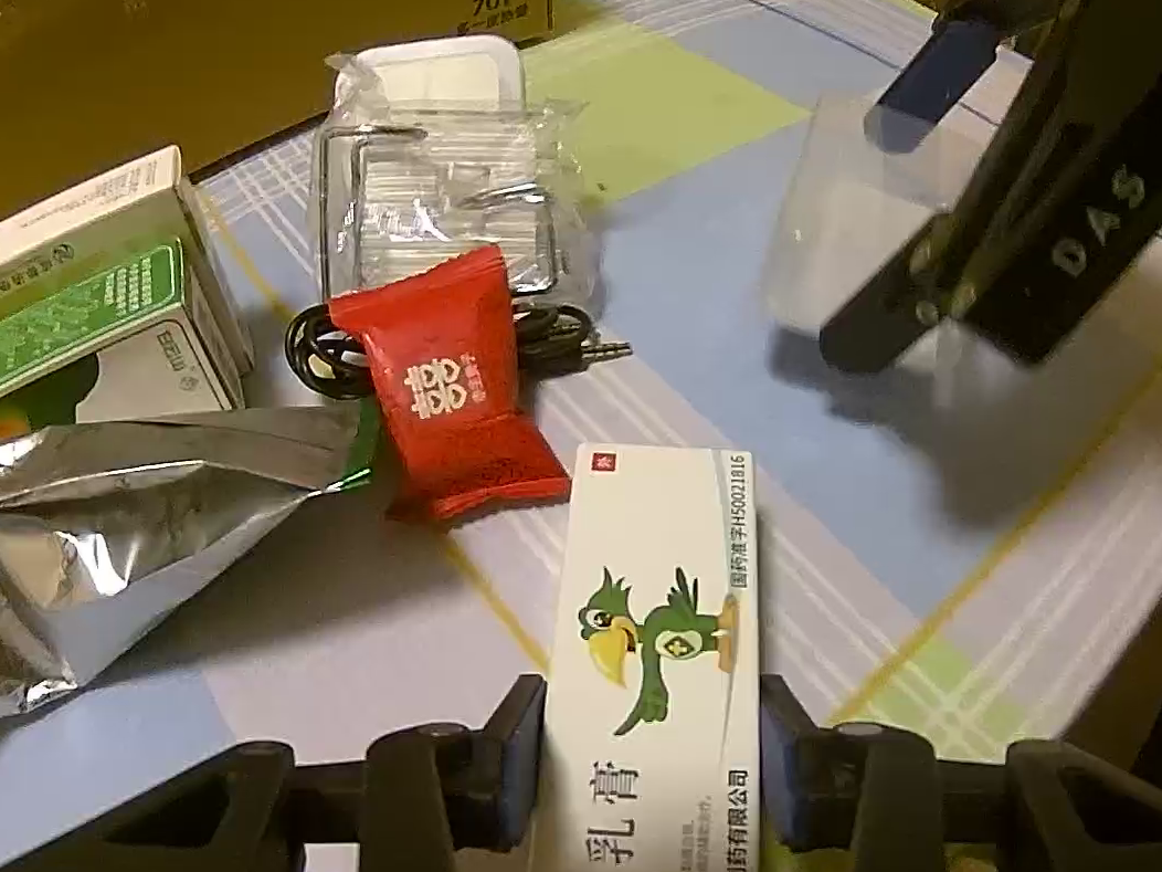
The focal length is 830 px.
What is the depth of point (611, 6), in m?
0.369
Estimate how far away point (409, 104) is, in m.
0.232
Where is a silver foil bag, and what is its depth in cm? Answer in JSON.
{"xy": [67, 538], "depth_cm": 13.2}
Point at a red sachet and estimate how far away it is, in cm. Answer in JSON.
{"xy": [436, 334], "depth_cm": 18.8}
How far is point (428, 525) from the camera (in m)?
0.195
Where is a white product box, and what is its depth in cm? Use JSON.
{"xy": [645, 828], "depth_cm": 13.2}
